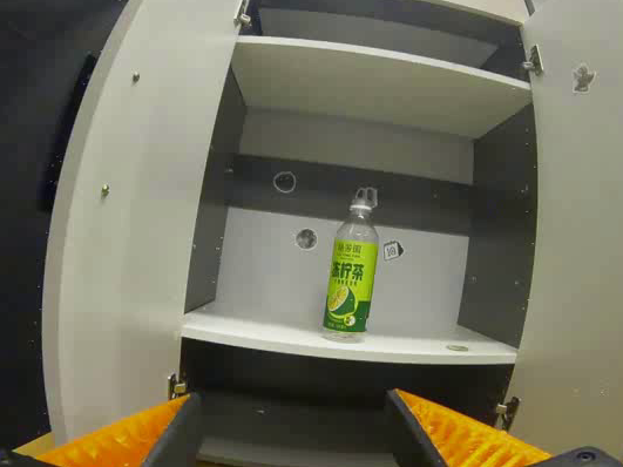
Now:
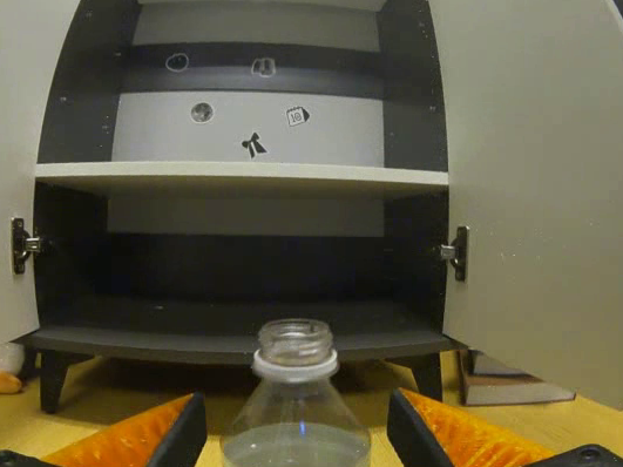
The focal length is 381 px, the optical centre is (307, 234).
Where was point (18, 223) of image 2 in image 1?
[172, 379]
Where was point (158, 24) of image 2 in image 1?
[266, 132]
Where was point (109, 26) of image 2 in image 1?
[223, 147]
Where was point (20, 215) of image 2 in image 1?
[173, 371]
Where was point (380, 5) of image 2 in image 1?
[482, 134]
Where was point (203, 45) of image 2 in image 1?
[311, 165]
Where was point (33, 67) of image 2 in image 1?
[176, 247]
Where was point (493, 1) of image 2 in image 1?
[596, 225]
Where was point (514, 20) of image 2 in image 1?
[607, 257]
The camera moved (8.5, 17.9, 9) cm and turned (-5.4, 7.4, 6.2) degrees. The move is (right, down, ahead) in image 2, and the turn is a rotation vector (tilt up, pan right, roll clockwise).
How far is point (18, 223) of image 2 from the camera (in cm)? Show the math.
In image 1: (172, 379)
Lens distortion: too large to triangulate
Depth by eye ~ 27.5 cm
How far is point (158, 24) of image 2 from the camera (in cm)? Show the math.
In image 1: (266, 132)
Lens distortion: too large to triangulate
Depth by eye ~ 56.2 cm
